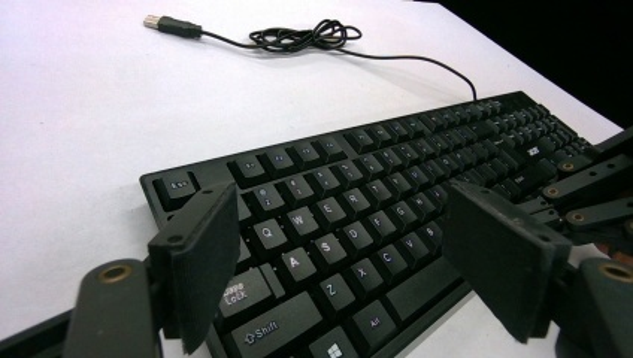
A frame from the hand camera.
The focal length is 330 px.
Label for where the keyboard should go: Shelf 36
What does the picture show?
A black wired keyboard lies on a white surface, with its cable bundled behind it and dark gripper fingers in the foreground.
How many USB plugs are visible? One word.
One
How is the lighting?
The white surface is brightly lit, while the top right corner is very dark.
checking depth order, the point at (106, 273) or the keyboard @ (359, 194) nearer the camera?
the point at (106, 273)
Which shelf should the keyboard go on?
Shelf 36
